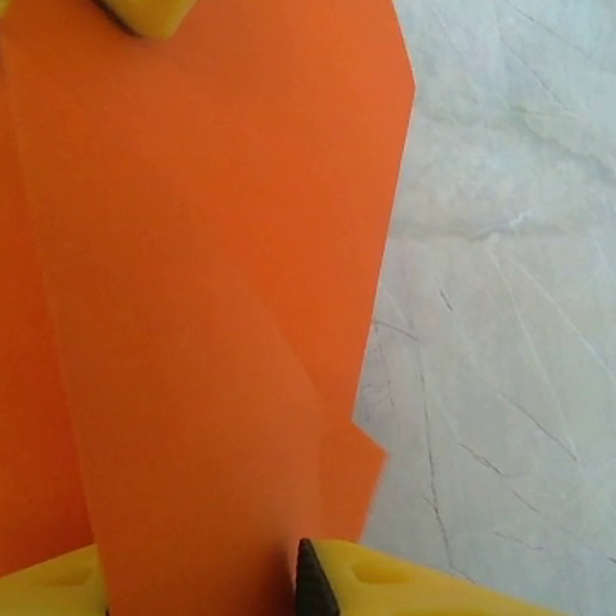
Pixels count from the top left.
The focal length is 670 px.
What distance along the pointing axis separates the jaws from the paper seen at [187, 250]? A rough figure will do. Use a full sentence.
The approach depth from the fingertips to the paper seen at [187, 250] is about 12 mm.
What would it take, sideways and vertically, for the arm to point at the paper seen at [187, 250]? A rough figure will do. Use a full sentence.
Centering the claw on the paper seen at [187, 250] means moving it 5 mm to the left and 43 mm up.
